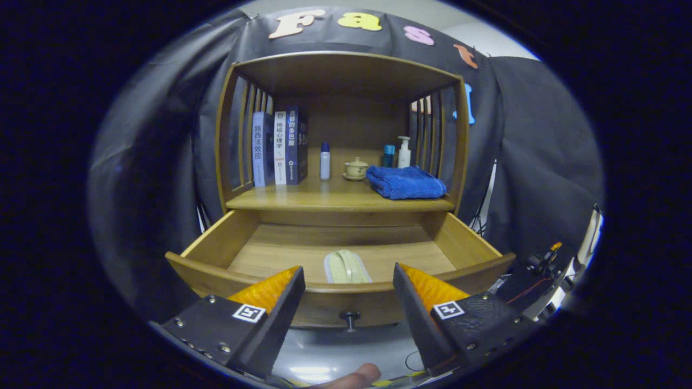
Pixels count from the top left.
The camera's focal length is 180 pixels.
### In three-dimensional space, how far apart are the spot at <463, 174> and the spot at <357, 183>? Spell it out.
Three hundred fifteen millimetres.

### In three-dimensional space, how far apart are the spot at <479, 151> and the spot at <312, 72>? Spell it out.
Eight hundred ninety-nine millimetres.

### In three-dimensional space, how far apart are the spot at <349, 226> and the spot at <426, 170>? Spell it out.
Three hundred thirty-two millimetres.

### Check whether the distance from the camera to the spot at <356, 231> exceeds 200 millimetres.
Yes.

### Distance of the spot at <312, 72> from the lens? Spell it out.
Three hundred thirty-six millimetres.

